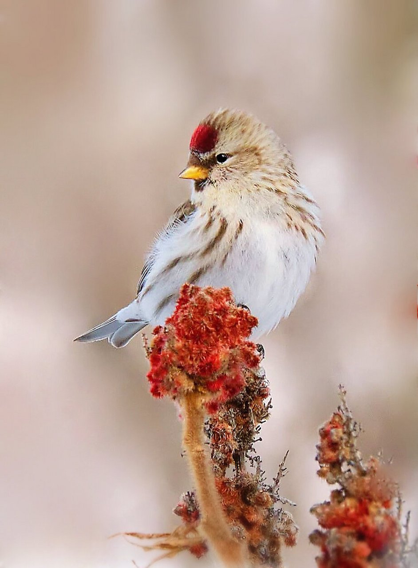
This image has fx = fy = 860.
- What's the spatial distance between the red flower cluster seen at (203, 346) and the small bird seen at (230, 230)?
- 0.050 m
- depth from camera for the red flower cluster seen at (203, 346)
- 0.328 m
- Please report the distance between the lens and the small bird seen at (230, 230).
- 0.346 m
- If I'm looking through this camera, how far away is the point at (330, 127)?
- 0.358 m
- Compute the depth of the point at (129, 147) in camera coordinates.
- 0.357 m
